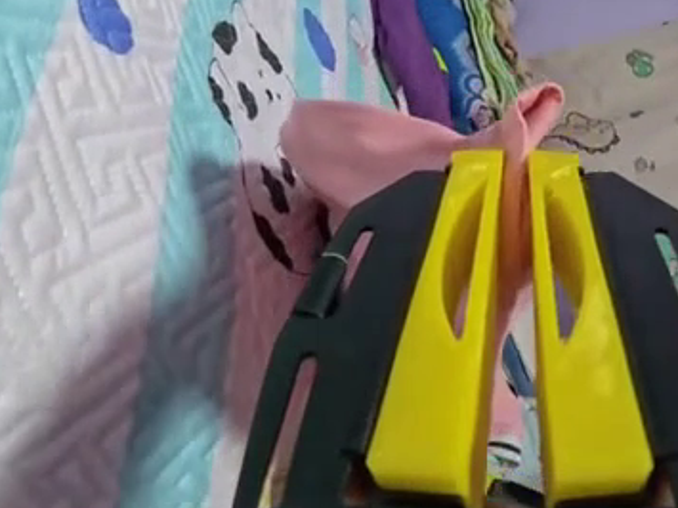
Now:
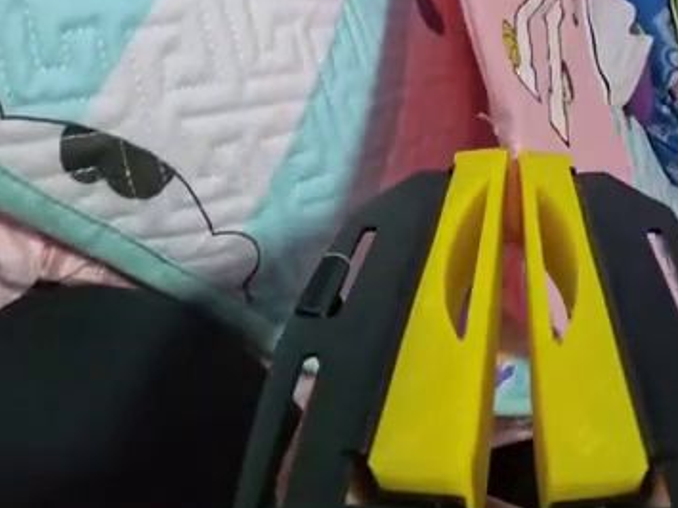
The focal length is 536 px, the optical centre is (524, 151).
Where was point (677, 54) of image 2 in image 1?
[477, 81]
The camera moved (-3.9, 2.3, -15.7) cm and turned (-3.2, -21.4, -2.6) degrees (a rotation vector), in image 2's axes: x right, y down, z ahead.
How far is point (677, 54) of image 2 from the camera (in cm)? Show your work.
Same point in image 1: (477, 81)
Lens distortion: small
Without the rotation = (477, 81) rotated by (3.2, 21.4, 2.6) degrees = (686, 49)
Disparity in x = 686 - 677 = 9 px, too small to triangulate
Estimated depth ≈ 164.1 cm
